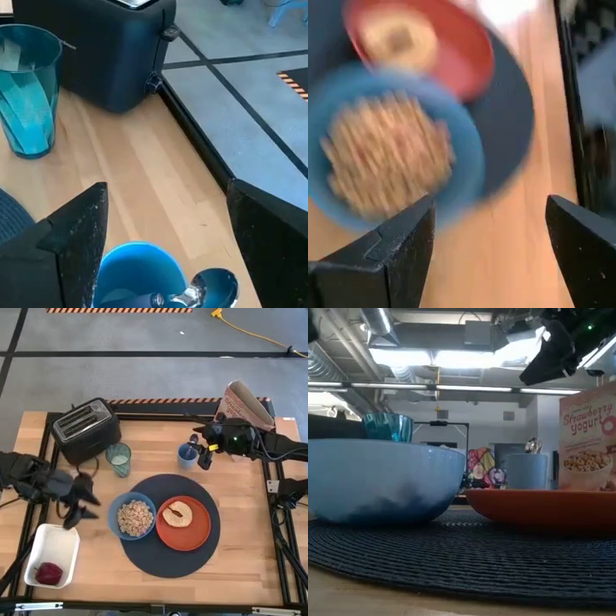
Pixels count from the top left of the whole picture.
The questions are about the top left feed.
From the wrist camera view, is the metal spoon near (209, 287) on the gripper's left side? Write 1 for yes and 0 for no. 0
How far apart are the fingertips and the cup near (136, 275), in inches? 7.6 inches from the fingertips.
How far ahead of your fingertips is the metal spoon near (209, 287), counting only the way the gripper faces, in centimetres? About 5.7 centimetres.
